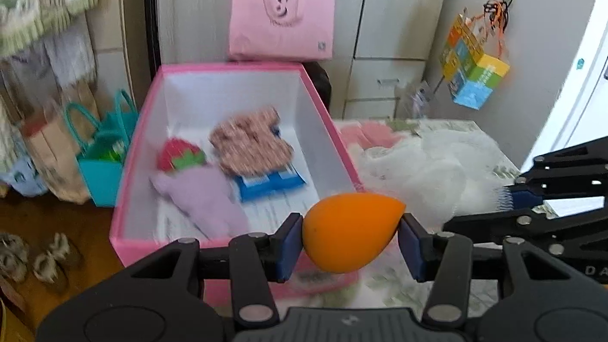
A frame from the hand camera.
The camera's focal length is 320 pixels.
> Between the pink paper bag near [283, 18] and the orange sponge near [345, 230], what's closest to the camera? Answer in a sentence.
Looking at the pink paper bag near [283, 18] and the orange sponge near [345, 230], the camera sits closer to the orange sponge.
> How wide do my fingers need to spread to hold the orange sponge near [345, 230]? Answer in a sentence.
The breadth of the orange sponge near [345, 230] is about 4.0 centimeters.
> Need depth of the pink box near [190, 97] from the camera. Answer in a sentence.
From the viewpoint of this photo, the pink box near [190, 97] is 41.3 centimeters away.
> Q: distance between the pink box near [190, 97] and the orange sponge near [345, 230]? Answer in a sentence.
The distance of the pink box near [190, 97] from the orange sponge near [345, 230] is about 37.3 centimeters.
